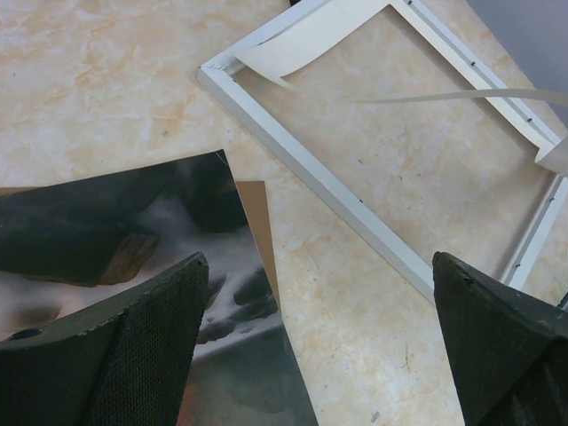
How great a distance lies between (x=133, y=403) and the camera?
92 millimetres

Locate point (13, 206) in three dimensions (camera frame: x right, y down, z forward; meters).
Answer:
(-0.234, -0.006, 0.355)

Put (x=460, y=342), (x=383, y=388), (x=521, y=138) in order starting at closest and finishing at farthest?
(x=460, y=342) → (x=383, y=388) → (x=521, y=138)

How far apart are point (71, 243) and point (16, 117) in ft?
0.441

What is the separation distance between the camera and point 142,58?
0.433m

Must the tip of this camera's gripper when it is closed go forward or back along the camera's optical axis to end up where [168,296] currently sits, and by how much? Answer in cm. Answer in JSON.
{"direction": "back", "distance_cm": 3.7}

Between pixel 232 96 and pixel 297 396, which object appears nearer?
pixel 297 396

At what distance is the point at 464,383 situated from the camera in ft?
0.365

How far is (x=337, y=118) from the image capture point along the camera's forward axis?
0.473m

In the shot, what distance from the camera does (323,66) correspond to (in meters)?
0.494

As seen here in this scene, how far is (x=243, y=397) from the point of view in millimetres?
348

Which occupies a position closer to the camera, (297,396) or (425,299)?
(297,396)

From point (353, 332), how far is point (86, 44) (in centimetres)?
41.3

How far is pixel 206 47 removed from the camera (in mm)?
458

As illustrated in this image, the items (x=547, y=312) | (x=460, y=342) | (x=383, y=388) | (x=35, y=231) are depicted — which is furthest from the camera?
(x=383, y=388)

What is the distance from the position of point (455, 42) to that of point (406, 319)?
1.339ft

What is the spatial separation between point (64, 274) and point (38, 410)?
1.052 feet

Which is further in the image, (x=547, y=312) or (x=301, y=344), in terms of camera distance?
(x=301, y=344)

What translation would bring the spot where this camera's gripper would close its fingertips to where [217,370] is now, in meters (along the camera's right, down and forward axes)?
(-0.073, 0.122, 0.202)

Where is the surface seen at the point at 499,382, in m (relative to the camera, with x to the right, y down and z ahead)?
(0.053, 0.042, 0.090)

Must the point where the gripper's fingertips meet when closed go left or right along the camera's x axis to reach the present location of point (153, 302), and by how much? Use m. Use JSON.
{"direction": "left", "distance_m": 0.048}

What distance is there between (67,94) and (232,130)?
0.536ft

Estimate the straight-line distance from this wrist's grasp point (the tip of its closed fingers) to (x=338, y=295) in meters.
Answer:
0.267

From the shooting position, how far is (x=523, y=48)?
638 mm

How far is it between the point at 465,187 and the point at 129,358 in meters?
0.492

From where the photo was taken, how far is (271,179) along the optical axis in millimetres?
425

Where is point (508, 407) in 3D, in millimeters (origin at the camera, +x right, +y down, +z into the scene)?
(53, 46, 85)
